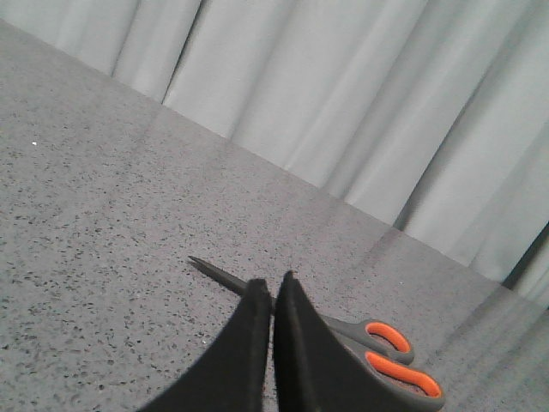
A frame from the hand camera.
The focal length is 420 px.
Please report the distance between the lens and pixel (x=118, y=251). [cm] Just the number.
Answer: 26.2
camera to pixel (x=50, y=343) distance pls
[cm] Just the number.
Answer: 18.5
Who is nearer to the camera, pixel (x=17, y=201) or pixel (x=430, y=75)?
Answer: pixel (x=17, y=201)
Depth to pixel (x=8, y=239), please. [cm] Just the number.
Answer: 22.3
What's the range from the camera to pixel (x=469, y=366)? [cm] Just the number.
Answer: 38.3
